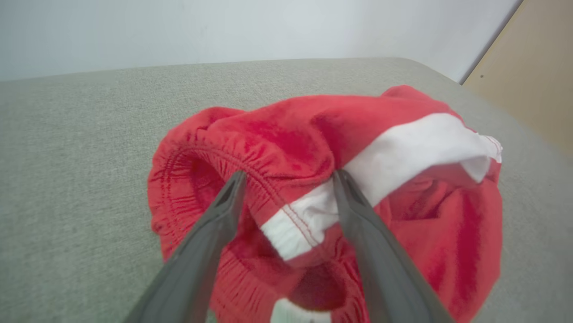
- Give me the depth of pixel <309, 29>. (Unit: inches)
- 20 in
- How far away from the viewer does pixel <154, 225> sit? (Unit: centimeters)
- 11 cm
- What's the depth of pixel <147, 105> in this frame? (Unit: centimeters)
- 18 cm
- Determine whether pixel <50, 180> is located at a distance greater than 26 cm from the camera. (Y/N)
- N
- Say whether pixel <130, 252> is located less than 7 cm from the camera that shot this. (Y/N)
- N
